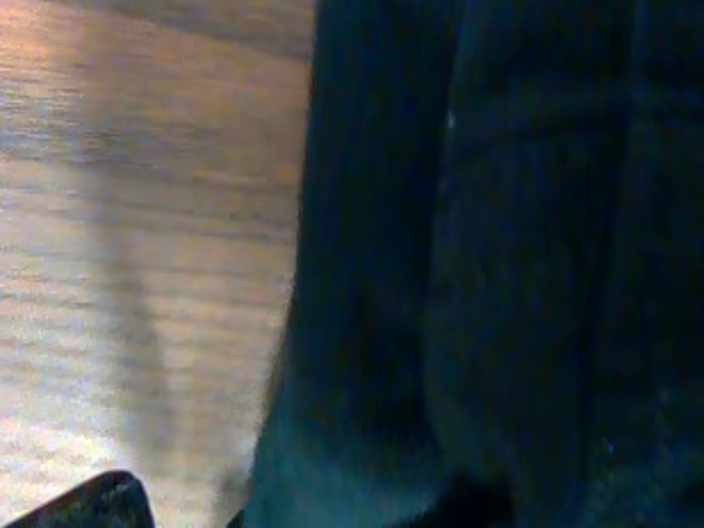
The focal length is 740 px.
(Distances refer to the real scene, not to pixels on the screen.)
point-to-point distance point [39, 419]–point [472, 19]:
0.081 meters
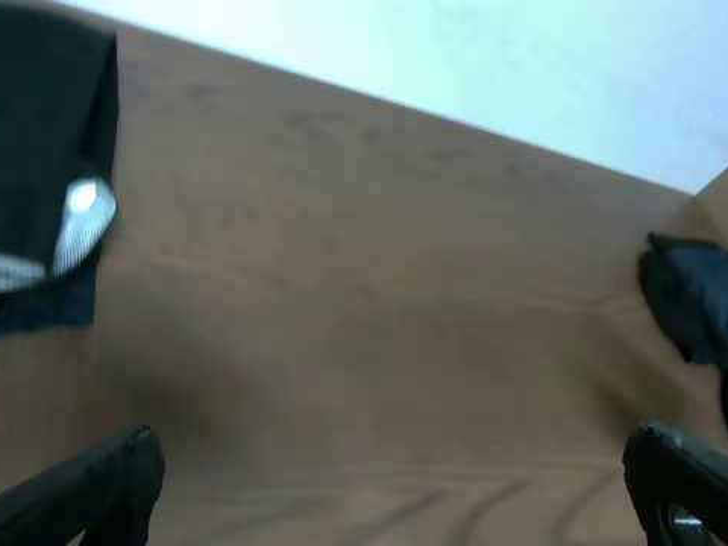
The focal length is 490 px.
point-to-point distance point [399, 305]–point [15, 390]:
0.295 meters
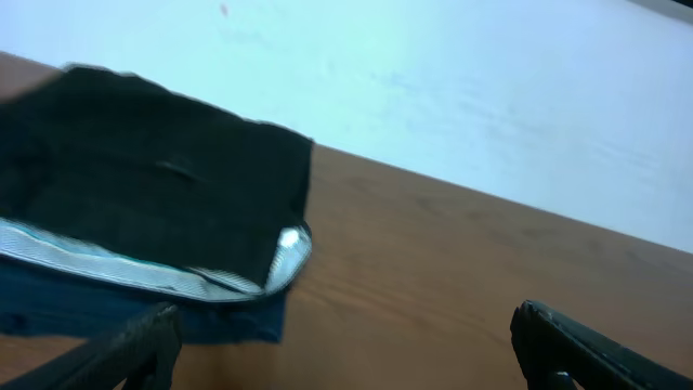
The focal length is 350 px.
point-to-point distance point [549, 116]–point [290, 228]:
0.498 meters
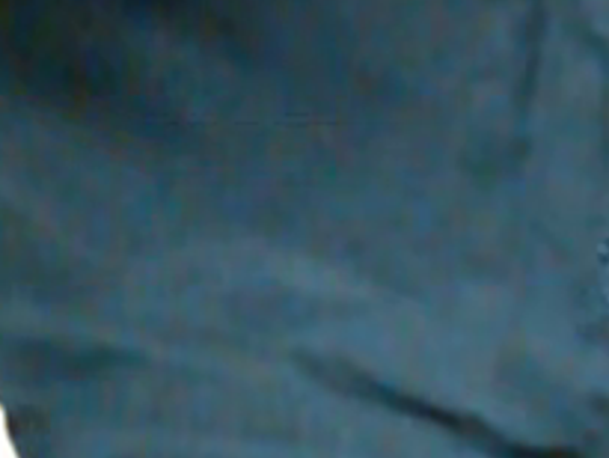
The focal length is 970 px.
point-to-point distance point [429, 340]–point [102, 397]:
0.070 meters
